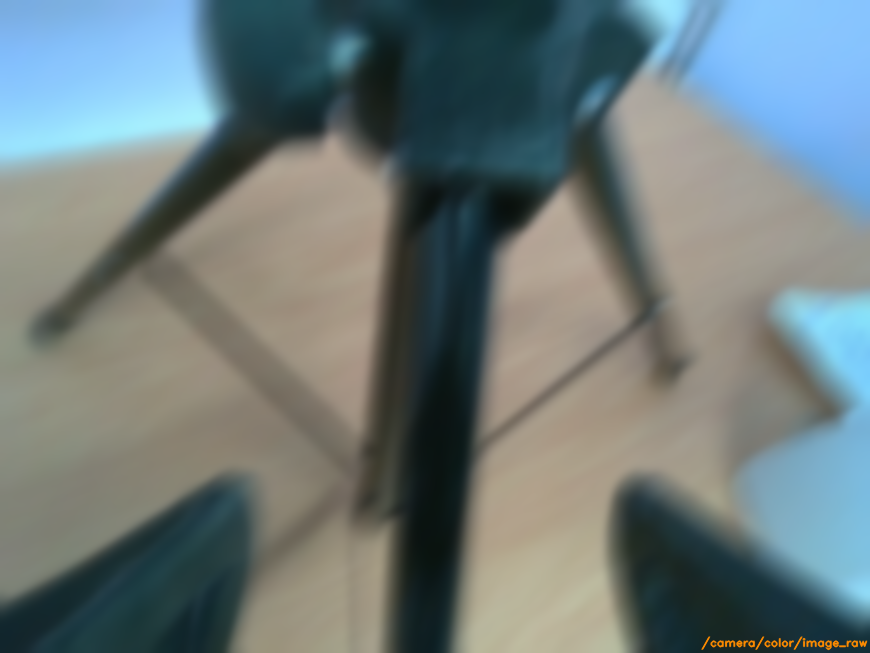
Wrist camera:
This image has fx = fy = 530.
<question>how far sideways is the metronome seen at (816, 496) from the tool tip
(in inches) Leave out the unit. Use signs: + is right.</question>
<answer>7.7</answer>
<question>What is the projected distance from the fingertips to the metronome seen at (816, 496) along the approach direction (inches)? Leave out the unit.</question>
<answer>5.4</answer>
